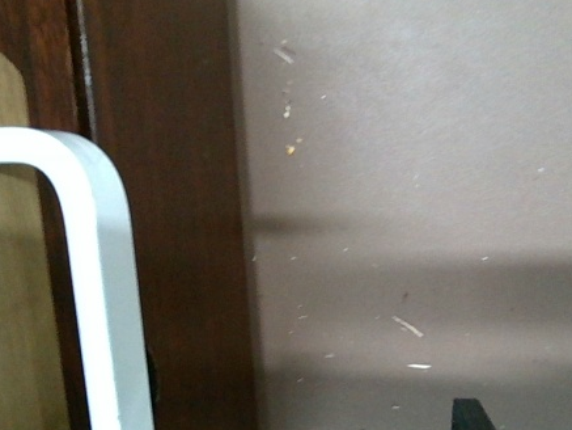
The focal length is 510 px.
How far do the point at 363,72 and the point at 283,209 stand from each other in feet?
0.253

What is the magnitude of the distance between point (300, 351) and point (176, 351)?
0.296 ft

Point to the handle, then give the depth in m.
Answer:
(105, 340), 0.115 m

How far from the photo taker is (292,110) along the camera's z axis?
0.253 metres

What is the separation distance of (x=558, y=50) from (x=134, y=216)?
0.184 meters

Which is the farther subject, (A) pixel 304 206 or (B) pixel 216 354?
(A) pixel 304 206

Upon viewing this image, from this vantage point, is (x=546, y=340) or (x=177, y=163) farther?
(x=546, y=340)

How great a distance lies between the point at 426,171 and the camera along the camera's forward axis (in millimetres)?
234

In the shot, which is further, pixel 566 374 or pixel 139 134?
pixel 566 374

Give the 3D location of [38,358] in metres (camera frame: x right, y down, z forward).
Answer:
(-0.063, 0.037, 0.134)

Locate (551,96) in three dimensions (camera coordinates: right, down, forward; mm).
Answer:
(115, -51, 212)

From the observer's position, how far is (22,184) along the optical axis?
0.135 metres

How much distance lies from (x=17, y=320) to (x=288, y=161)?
0.153 m

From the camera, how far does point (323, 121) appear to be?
248mm

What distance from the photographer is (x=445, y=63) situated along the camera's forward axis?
22.6 centimetres

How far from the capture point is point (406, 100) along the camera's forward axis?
23.3cm

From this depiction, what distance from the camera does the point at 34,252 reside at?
136mm

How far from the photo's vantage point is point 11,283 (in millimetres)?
129
